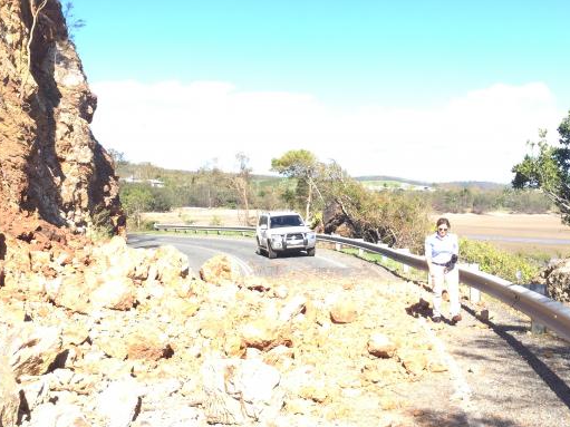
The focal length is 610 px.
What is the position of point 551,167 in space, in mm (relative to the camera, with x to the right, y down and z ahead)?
(12000, -2061, 27379)

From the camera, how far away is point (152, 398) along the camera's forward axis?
20.2ft

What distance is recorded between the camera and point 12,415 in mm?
5013

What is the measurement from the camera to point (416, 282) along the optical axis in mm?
14363

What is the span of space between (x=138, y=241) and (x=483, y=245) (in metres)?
17.3

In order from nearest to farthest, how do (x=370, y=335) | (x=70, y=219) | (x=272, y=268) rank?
(x=370, y=335)
(x=70, y=219)
(x=272, y=268)

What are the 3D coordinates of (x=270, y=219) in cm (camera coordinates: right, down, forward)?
(-57, 21, 2420)

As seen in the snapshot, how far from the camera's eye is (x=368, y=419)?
18.3 feet

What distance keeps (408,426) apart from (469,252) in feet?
72.8

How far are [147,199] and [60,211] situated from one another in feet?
197

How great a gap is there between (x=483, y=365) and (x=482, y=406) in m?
1.47

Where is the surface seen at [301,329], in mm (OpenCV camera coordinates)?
(224, 1537, 8179)

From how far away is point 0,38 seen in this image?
13.9 metres

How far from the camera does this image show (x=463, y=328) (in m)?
9.12

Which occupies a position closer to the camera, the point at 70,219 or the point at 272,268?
the point at 70,219

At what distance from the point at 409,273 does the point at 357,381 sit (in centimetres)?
1032

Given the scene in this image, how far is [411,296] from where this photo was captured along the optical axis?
1126cm

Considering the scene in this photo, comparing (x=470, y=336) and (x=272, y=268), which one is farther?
(x=272, y=268)

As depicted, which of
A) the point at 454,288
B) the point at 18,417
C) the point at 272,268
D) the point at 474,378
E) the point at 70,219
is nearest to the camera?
the point at 18,417

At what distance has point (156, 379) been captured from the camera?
6695 millimetres

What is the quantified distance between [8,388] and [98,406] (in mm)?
817

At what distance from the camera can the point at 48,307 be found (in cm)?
826

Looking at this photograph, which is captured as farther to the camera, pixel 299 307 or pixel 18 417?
pixel 299 307
